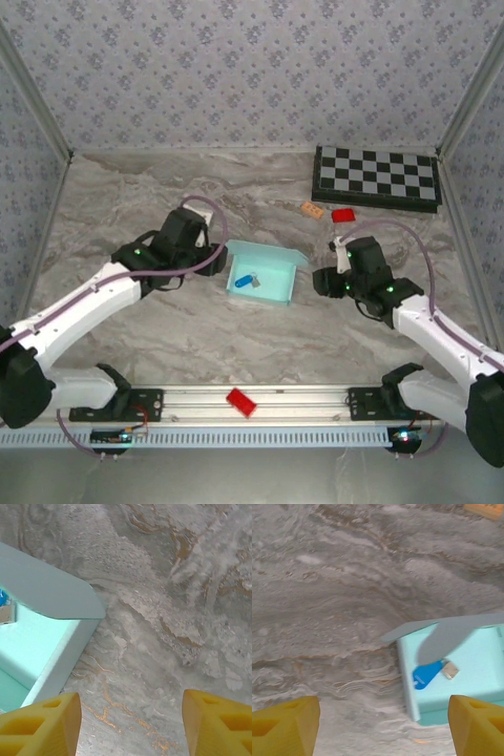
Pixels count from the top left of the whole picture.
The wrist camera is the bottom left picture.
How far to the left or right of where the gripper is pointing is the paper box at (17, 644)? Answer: About 107 millimetres left, I think.
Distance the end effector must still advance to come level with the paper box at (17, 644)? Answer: 115 millimetres ahead.
